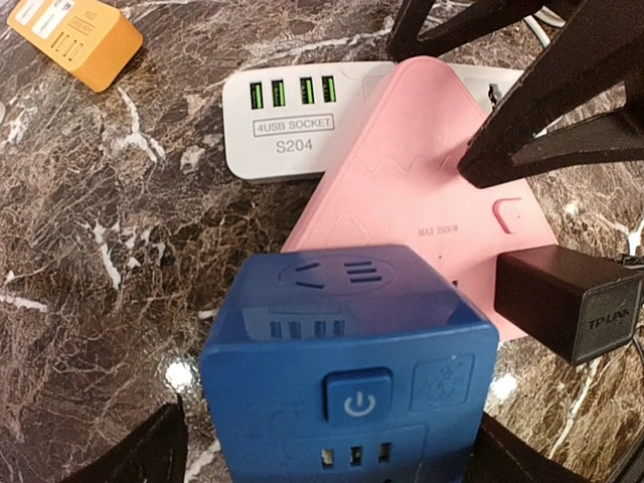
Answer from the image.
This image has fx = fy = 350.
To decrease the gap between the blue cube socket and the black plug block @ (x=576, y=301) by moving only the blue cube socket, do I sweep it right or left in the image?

right

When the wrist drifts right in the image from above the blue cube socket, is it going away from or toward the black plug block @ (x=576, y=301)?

toward

